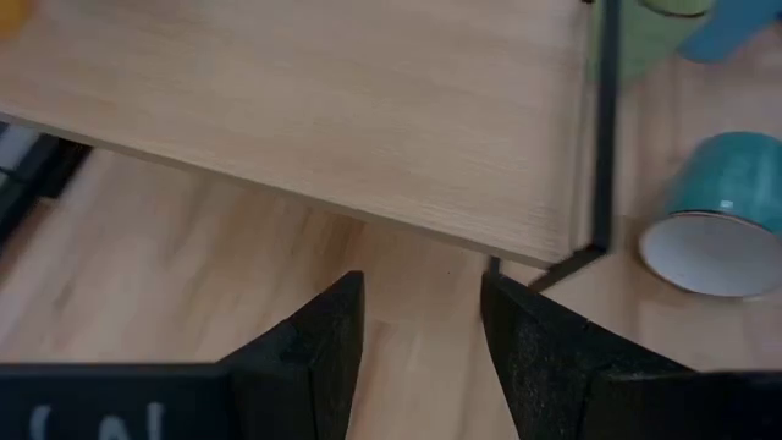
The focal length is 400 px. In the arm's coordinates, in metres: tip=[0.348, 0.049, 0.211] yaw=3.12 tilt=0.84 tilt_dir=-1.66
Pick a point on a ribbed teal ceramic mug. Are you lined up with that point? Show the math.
Ribbed teal ceramic mug: pixel (712, 243)
Where the gripper would land if lowered vertically: (387, 381)
Gap right in the image ≈ 0.255 m
Gap up in the image ≈ 0.097 m
Image right, in the arm's axes = (cos(yaw), sin(yaw)) = (cos(3.12), sin(3.12)) = (-1.000, 0.022)
Image up, in the arm's axes = (-sin(yaw), cos(yaw)) = (-0.022, -1.000)
Move = gap right × image right + gap up × image up = 0.255 × (-1.000, 0.022) + 0.097 × (-0.022, -1.000) = (-0.257, -0.091) m
Target = tip + move = (0.348, 0.049) + (-0.257, -0.091) = (0.091, -0.042) m
Length of the move = √((-0.257)² + (-0.091)²) = 0.273 m
Lined up (within 0.02 m)? 0.273 ≥ 0.02, so no
